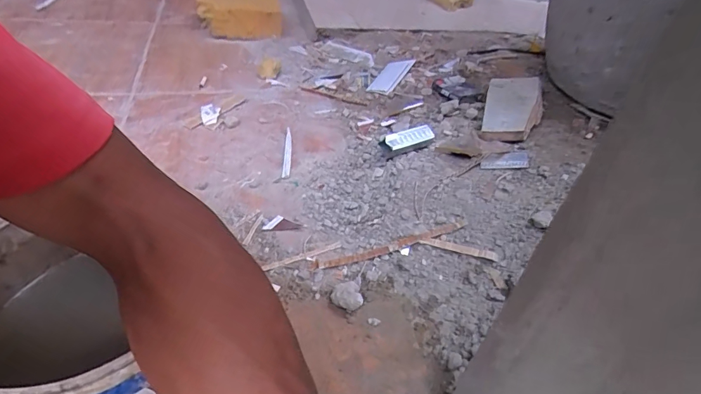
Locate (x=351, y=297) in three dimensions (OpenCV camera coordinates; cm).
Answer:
(0.1, 11.8, 48.4)

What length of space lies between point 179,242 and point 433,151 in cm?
52.6

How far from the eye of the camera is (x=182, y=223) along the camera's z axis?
0.228 m

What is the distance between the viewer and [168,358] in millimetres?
216

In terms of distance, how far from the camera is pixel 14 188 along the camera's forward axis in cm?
17.4

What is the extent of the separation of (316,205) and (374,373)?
10.36 inches

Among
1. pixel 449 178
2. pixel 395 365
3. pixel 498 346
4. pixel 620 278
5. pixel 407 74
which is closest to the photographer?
pixel 620 278

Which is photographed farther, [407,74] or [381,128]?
[407,74]

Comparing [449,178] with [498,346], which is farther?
[449,178]

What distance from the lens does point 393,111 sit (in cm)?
81.4

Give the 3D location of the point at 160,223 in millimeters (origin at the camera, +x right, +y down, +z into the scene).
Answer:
(-103, 15, 222)

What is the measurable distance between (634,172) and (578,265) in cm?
4.9

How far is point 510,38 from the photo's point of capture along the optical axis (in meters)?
1.055

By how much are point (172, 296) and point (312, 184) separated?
17.50 inches

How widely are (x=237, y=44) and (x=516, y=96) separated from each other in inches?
25.21

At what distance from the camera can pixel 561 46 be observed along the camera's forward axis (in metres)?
0.794

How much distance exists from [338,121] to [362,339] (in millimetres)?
452

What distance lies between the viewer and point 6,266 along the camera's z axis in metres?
0.330

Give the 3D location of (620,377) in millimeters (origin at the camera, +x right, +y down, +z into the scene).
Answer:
(111, 75, 169)

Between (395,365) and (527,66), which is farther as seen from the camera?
(527,66)

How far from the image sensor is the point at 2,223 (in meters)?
0.315

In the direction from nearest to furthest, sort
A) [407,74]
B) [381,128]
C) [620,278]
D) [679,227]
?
[679,227], [620,278], [381,128], [407,74]

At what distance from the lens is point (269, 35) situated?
102.3 cm
